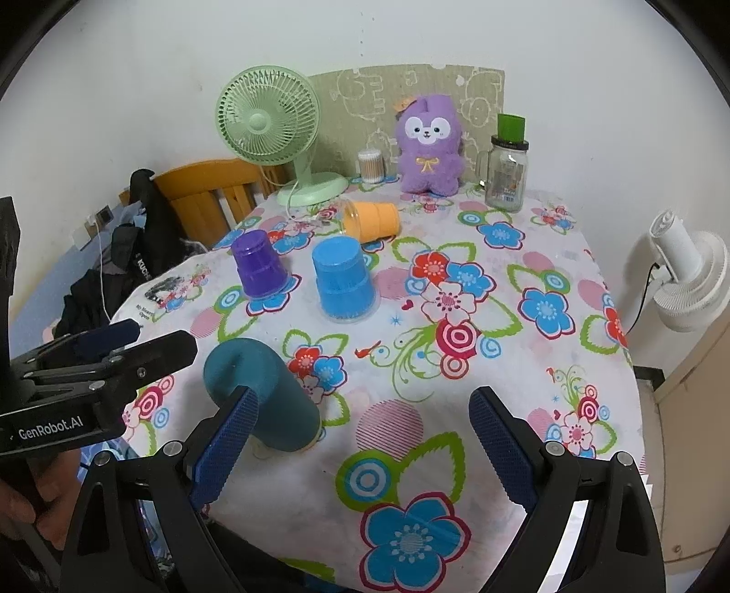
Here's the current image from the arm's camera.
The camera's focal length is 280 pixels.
The orange cup near column 366, row 221 width? Reply in plain English.
A gripper closing on the orange cup near column 366, row 221 needs an opening of about 58 mm.
Find the distance between the purple cup near column 262, row 273 and the camera. Reply in plain English.
In camera coordinates, the purple cup near column 262, row 273 has a depth of 347 mm.
whats closer to the camera the blue cup near column 287, row 425 or the fluffy plush toy near column 429, row 128
Reply in plain English.
Between the blue cup near column 287, row 425 and the fluffy plush toy near column 429, row 128, the one more in the foreground is the blue cup.
